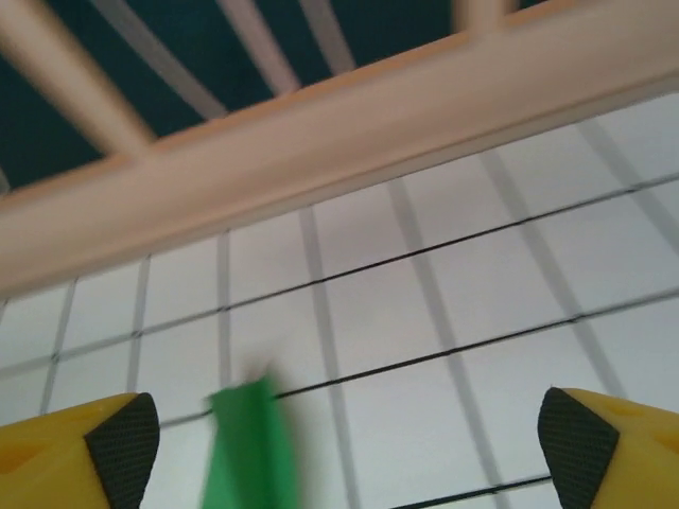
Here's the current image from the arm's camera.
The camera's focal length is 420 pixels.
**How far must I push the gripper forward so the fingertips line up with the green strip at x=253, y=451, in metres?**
About 0.159 metres.

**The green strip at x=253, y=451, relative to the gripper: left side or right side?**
Left.

